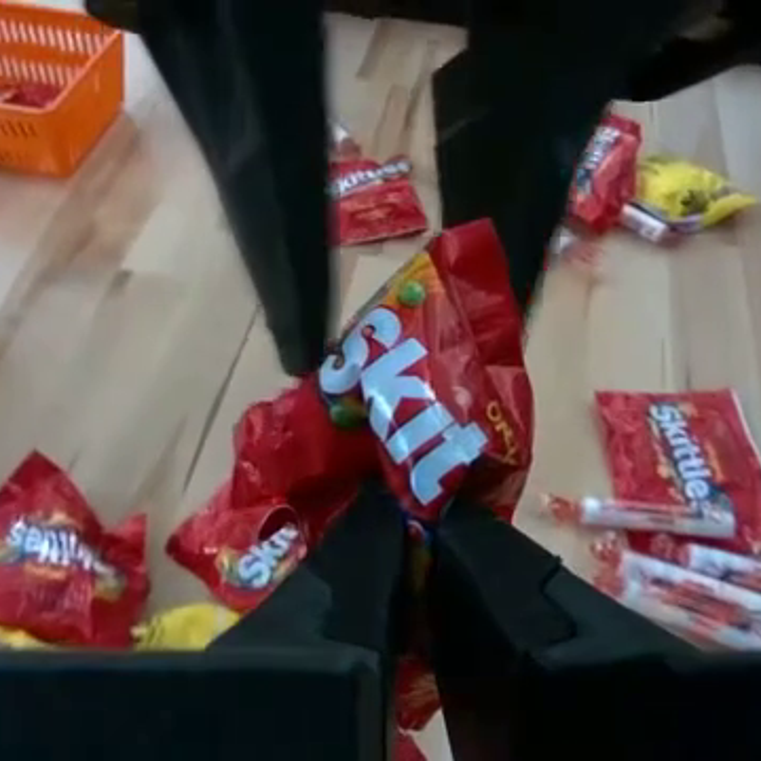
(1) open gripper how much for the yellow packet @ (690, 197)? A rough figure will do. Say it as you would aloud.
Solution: fifty-eight millimetres
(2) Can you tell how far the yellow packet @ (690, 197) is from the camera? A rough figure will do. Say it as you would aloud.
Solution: four hundred twelve millimetres
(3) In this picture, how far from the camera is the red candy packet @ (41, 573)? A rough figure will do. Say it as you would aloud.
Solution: two hundred sixty-eight millimetres
